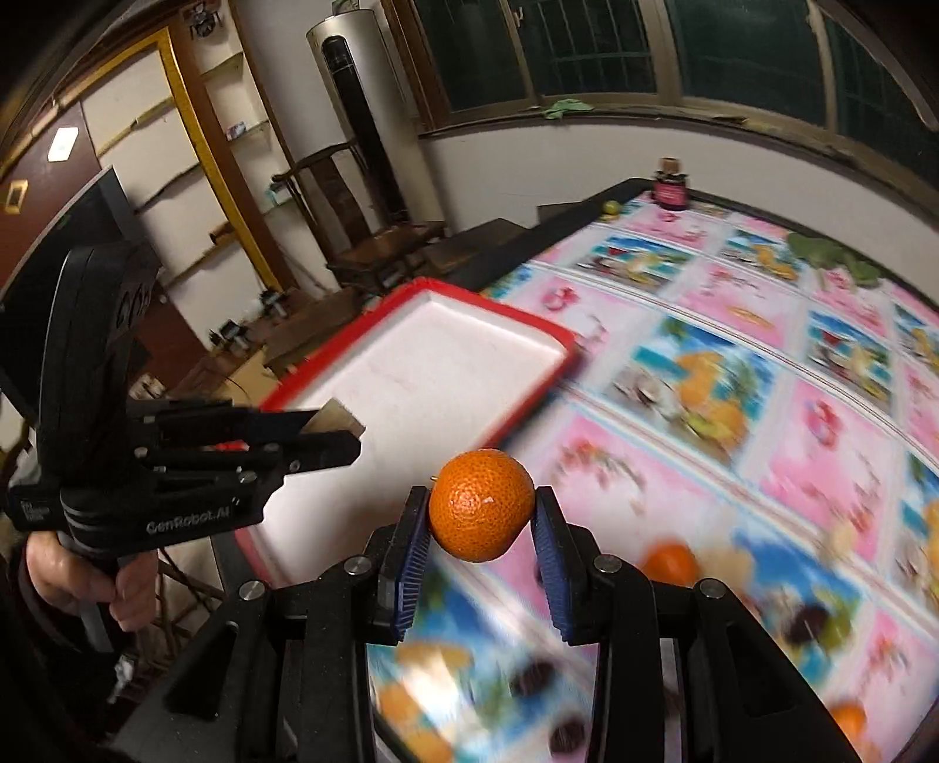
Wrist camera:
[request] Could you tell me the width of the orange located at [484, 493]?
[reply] Approximately 3.1 cm
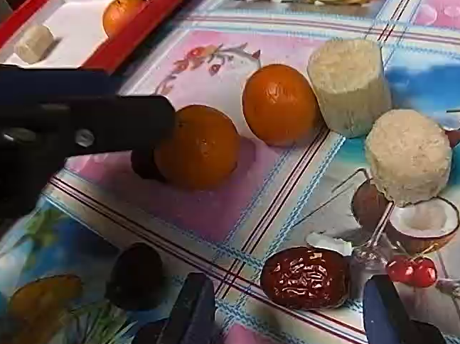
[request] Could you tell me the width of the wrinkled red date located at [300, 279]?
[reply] Approximately 2.0 cm
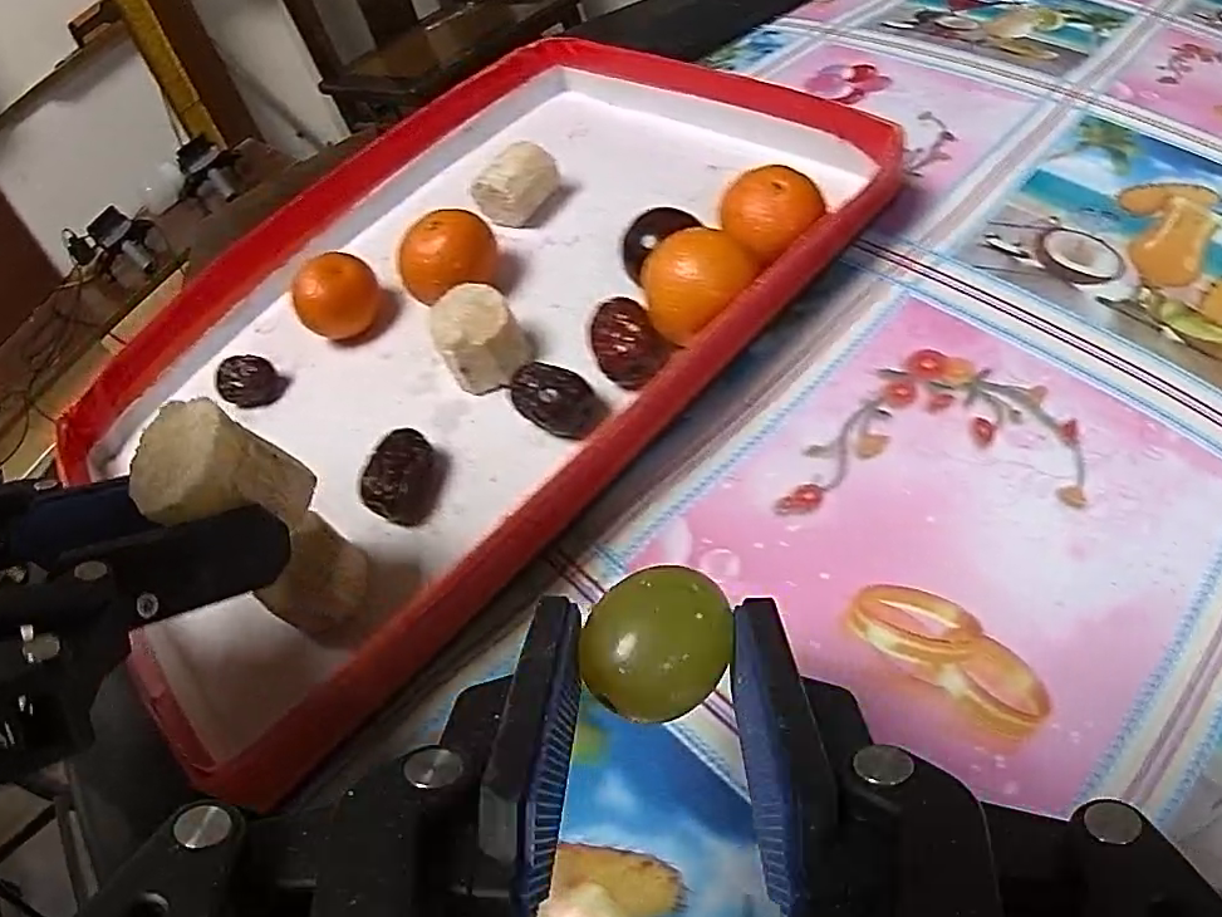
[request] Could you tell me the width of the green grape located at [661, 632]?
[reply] Approximately 2.6 cm
